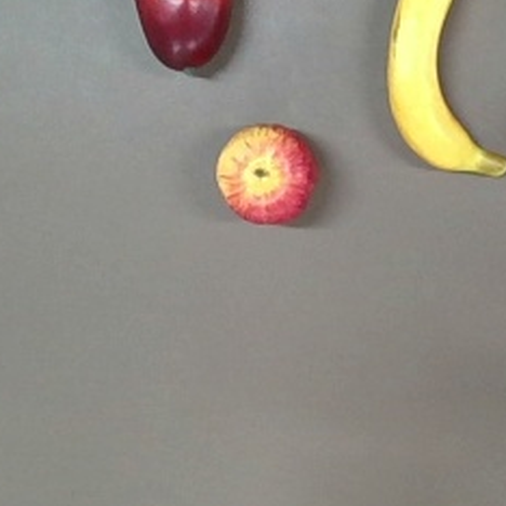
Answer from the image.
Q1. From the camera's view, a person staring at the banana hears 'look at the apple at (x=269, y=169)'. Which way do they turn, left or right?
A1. left

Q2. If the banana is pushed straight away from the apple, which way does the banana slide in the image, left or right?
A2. right

